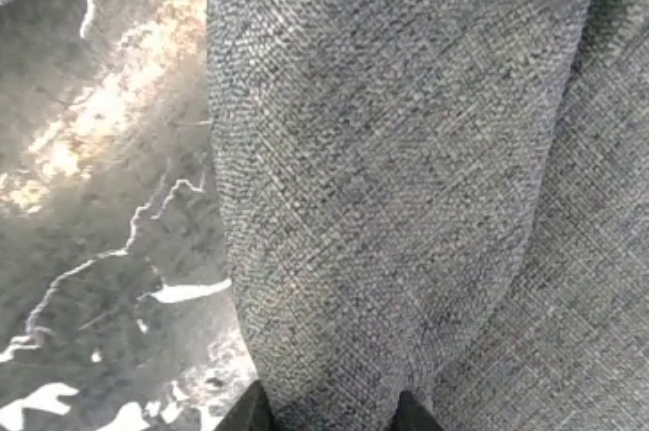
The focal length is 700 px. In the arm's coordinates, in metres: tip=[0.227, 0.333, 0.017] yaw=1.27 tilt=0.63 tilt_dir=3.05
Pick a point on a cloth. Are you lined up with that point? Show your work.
Cloth: at (591, 212)
Spot straight below the gripper: (334, 404)
Offset right in the image ≈ 0.050 m
Offset up in the image ≈ 0.041 m
Image right, in the arm's axes = (cos(yaw), sin(yaw)) = (cos(1.27), sin(1.27)) = (0.296, 0.955)
Image up, in the arm's axes = (-sin(yaw), cos(yaw)) = (-0.955, 0.296)
Move = offset right × image right + offset up × image up = 0.050 × (0.296, 0.955) + 0.041 × (-0.955, 0.296) = (-0.024, 0.060) m
Target = tip + move = (0.227, 0.333) + (-0.024, 0.060) = (0.203, 0.393) m
Length of the move = √((-0.024)² + 0.060²) = 0.065 m
Lined up (within 0.02 m)? 0.065 ≥ 0.02, so no
